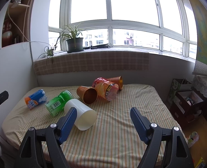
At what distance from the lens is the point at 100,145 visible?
0.183 metres

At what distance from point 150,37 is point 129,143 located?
1465 mm

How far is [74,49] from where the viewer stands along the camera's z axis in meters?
0.591

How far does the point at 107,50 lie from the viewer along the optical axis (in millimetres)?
509

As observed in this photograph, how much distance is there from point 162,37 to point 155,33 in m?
0.148

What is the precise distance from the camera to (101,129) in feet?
0.765

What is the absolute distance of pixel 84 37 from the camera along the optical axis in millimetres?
1155

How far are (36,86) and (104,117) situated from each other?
2.288 ft

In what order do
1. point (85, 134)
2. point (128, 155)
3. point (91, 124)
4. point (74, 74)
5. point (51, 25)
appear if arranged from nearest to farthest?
point (128, 155) → point (85, 134) → point (91, 124) → point (74, 74) → point (51, 25)

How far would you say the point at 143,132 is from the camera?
0.067 m

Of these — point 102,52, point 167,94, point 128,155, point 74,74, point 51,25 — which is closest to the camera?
point 128,155

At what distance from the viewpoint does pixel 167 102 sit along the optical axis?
63.8 centimetres

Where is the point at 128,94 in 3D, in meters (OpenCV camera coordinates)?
(0.116, 0.048, 0.389)

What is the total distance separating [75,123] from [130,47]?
126.1cm

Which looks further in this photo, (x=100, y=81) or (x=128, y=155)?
(x=100, y=81)

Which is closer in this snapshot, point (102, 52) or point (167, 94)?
point (102, 52)

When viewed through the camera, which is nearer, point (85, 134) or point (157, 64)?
point (85, 134)

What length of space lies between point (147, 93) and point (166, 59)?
1.216 ft

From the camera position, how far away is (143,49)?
1.142 m

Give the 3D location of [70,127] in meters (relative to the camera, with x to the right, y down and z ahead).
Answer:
(-0.038, 0.050, 0.084)

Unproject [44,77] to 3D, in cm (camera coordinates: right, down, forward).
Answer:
(-48.9, -5.7, 58.9)

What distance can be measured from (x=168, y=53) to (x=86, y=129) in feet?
5.310

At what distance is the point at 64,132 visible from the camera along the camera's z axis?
0.069 meters
